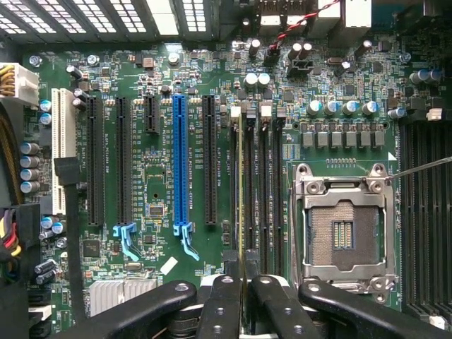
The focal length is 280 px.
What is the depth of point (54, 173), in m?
0.19
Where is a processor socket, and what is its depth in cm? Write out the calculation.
Pixel: (344, 233)
Endpoints: (291, 232), (394, 232)
Size in the image = 394 - 291 = 103 px
Physical size ≈ 7.7 cm
Depth = focal length * physical size / size in the image = 280 * 7.7 / 103 = 20.9 cm
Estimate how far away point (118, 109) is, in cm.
19.7
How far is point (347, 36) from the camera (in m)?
0.19
